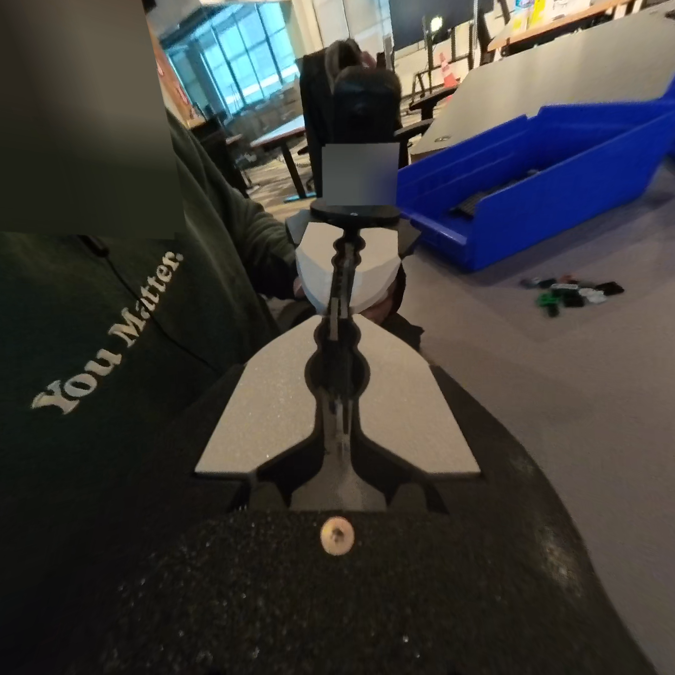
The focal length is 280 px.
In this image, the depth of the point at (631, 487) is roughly 18 centimetres.
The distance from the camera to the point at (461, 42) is 481 centimetres.
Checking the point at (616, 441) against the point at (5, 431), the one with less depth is the point at (5, 431).
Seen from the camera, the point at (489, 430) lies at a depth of 7 centimetres.
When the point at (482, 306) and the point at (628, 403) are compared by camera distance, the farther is the point at (482, 306).
